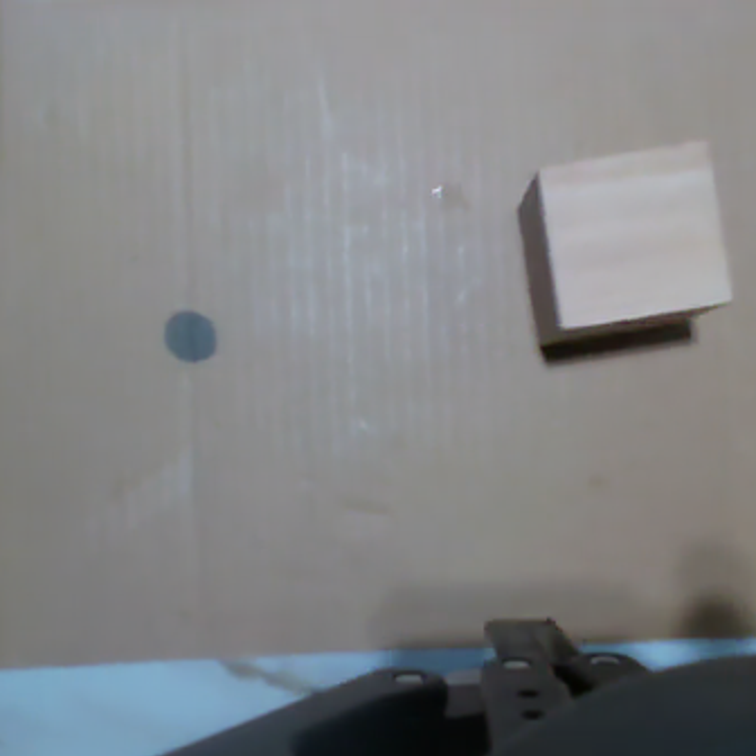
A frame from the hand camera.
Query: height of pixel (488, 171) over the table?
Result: Relative to the table, the height of pixel (488, 171) is 0 mm.
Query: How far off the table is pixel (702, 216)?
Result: Relative to the table, the height of pixel (702, 216) is 60 mm.
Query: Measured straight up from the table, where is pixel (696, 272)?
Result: Relative to the table, the height of pixel (696, 272) is 60 mm.
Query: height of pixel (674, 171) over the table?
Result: Relative to the table, the height of pixel (674, 171) is 60 mm.
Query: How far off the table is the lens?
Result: The lens's height over the table is 422 mm.
